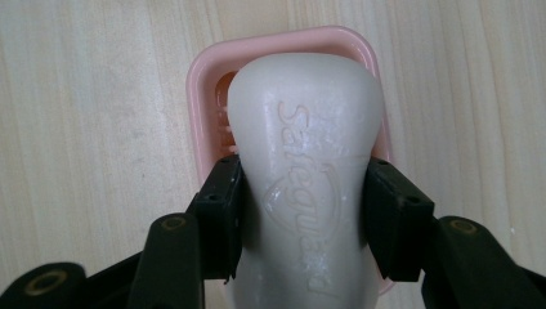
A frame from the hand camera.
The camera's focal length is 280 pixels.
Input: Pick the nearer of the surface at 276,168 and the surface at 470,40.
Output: surface at 276,168
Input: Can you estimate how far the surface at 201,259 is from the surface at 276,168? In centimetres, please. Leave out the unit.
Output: 2.7
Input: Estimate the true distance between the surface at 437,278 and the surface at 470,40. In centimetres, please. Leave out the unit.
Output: 14.6
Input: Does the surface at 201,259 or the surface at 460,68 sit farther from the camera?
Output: surface at 460,68
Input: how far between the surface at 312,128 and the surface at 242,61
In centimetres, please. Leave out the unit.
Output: 6.5
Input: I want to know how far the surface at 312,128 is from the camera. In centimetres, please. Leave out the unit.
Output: 6.9
